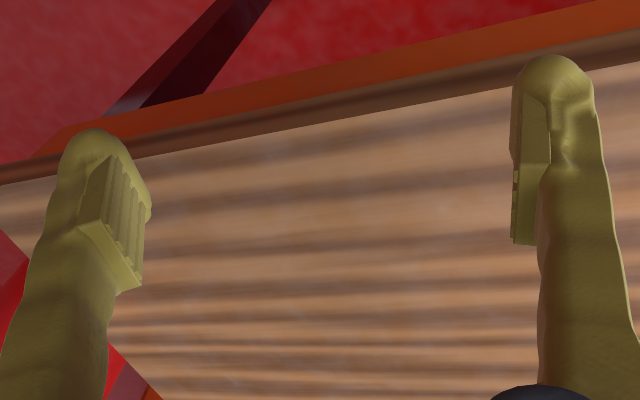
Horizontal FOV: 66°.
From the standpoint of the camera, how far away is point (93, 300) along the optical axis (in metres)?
0.101

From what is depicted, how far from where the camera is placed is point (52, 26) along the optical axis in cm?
131.6

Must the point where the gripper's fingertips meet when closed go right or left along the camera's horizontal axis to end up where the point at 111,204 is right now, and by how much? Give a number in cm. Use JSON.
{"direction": "left", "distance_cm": 4.6}

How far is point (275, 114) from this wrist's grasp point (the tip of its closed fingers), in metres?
0.271

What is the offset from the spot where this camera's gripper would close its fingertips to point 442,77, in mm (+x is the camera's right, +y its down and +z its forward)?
(90, -71, 221)

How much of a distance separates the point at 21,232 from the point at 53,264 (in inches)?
19.36

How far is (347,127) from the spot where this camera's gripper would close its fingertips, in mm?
229

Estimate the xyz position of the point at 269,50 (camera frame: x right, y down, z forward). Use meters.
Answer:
(-0.127, -0.377, 1.246)

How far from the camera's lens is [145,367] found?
662 mm

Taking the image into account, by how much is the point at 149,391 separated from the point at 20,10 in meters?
1.283

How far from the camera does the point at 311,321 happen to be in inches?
20.63

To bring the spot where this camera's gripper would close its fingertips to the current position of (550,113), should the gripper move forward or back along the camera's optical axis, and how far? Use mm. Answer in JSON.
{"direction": "back", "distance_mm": 32}

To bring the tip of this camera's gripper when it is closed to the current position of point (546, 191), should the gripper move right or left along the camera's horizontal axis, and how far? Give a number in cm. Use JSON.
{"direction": "right", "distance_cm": 4.3}

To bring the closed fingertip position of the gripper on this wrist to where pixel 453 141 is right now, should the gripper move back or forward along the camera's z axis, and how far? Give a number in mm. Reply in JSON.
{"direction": "forward", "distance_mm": 216}

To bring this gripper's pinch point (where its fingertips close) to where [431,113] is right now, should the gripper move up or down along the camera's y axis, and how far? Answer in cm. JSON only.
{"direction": "up", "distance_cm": 4.3}

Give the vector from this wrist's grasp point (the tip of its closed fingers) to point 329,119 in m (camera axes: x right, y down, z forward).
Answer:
(0.008, -0.042, 0.227)

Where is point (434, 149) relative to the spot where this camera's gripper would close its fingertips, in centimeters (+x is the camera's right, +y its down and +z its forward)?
(8.4, -2.0, 22.3)

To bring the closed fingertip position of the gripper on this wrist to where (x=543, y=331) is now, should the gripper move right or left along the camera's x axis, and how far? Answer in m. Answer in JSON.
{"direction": "right", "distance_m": 0.035}

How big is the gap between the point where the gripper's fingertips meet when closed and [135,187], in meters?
0.051

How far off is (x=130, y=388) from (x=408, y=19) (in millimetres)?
2440
